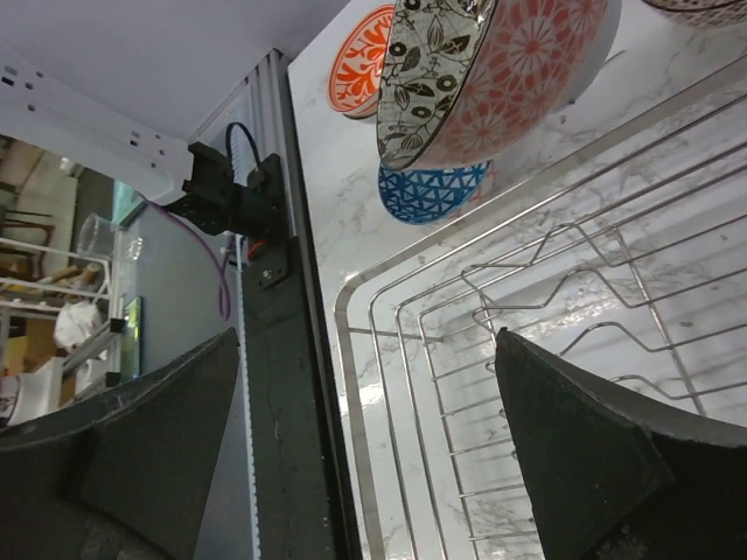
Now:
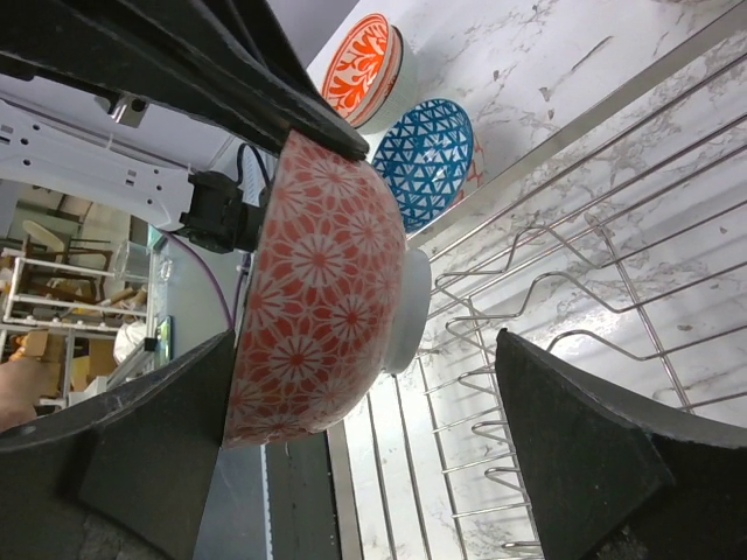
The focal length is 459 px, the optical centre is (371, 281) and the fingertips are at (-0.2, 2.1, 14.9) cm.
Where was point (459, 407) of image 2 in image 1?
[464, 394]
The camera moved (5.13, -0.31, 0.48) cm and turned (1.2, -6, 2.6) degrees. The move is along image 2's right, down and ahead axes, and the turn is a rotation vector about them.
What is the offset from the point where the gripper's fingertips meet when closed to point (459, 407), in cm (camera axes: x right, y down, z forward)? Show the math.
Same point in image 1: (464, 394)
Lens distortion: small
With the camera's turn undone = (464, 394) rotated by (-1.2, 6, -2.6) degrees = (521, 402)
Shift in x = 521 - 459 = 62 px
Pixels from centre = 521 - 371 = 150 px
Depth = (focal length · move right - pixels from centre · move ahead) / shift = (459 · 5.13 - 150 · 0.48) / 62 = (2354.67 - 72) / 62 = 2282.67 / 62 = 36.8 cm
Right of the camera = (x - centre x) · depth / focal length = (459 - 371) · 36.8 / 459 = 7.1 cm
Down from the camera = (y - centre y) · depth / focal length = (407 - 281) · 36.8 / 459 = 10.1 cm
Offset = (right, down, depth) - fingertips = (7.1, 10.1, 36.8) - (-0.2, 2.1, 14.9) = (7.3, 8.0, 21.9) cm
Between the fingers? no
